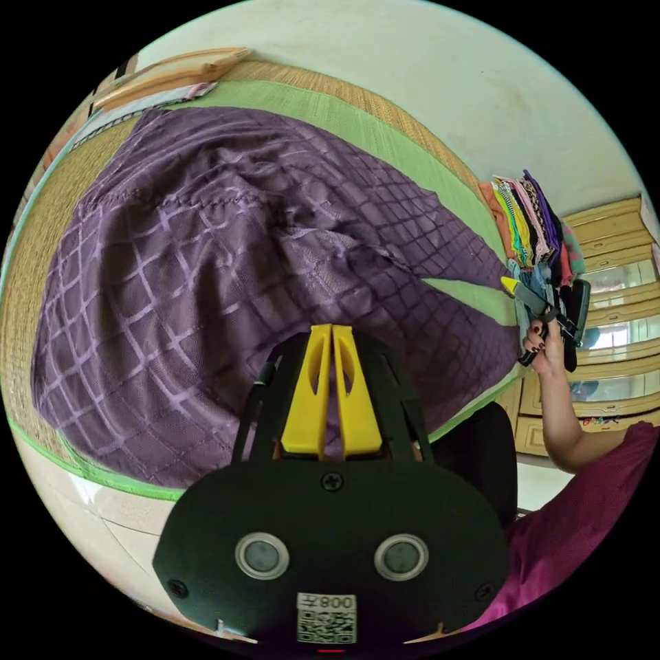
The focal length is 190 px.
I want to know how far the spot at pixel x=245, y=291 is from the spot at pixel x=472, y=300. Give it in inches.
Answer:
about 22 in
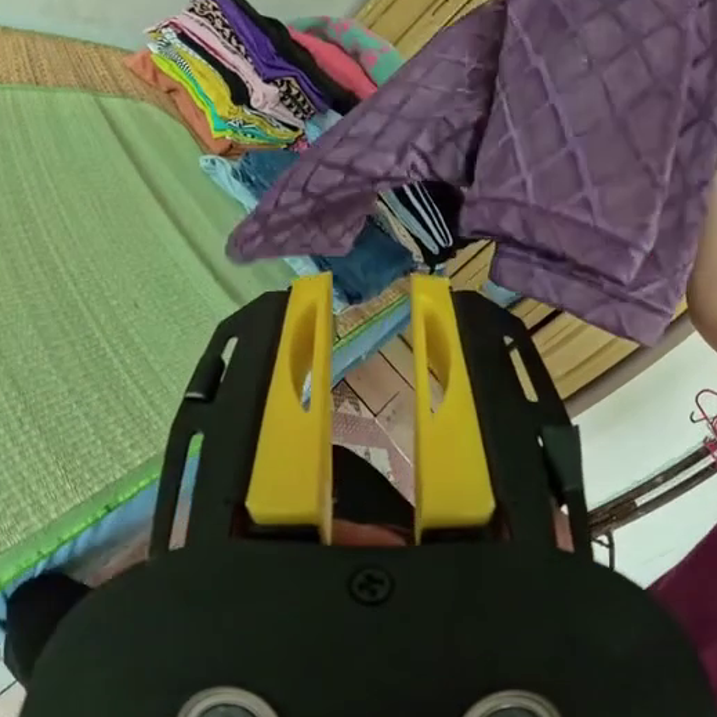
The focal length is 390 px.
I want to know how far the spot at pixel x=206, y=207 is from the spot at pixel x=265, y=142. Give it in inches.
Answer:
about 19 in
